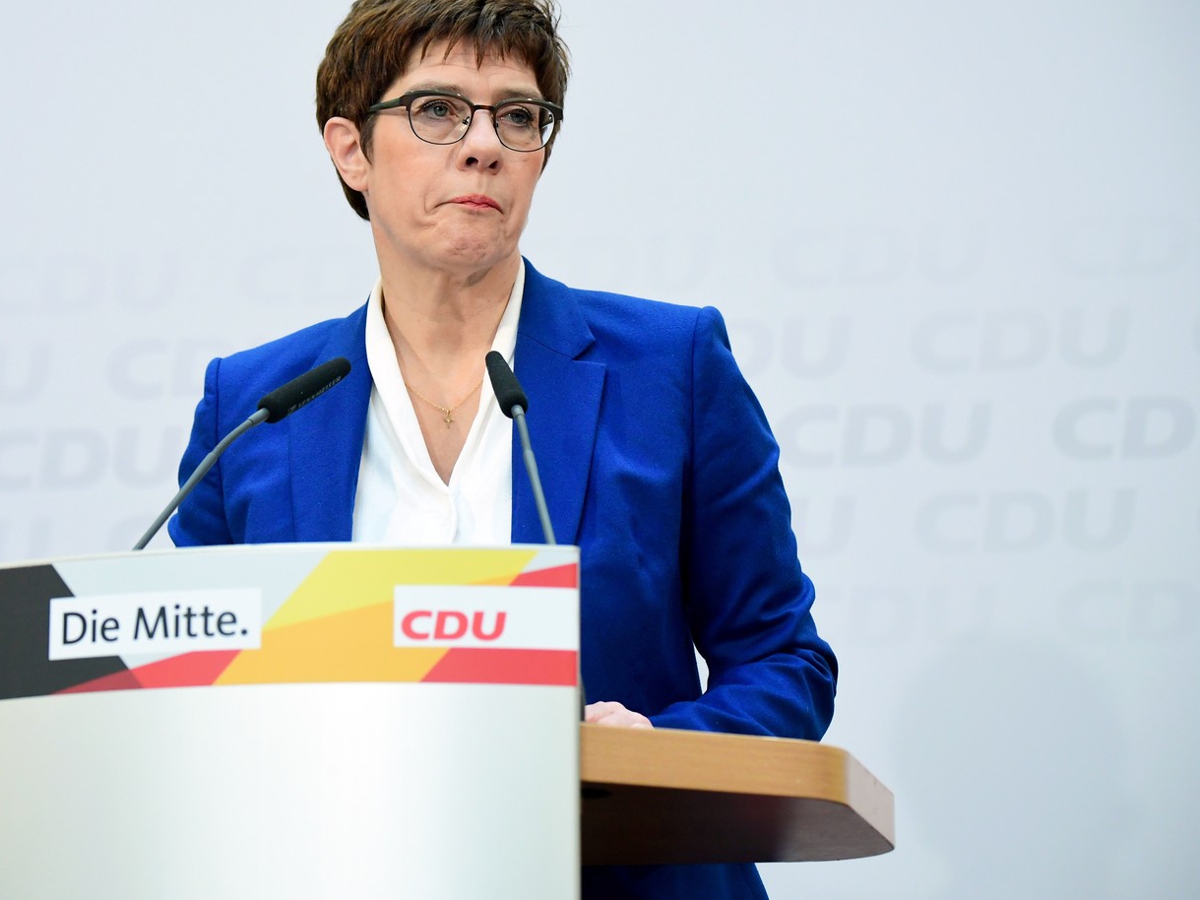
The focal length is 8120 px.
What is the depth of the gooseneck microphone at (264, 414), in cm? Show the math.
Edges: (133, 547), (350, 362)
True span across the view ≈ 19.1 cm
Apparent span = √((350 - 133)² + (547 - 362)²) = 285 px
Depth = focal length × true span / apparent span = 8120 × 19.1 / 285 = 544.2 cm
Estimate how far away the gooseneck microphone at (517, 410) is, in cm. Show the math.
Edges: (490, 351), (555, 542)
True span across the view ≈ 13.5 cm
Apparent span = √((555 - 490)² + (542 - 351)²) = 202 px
Depth = focal length × true span / apparent span = 8120 × 13.5 / 202 = 542.7 cm
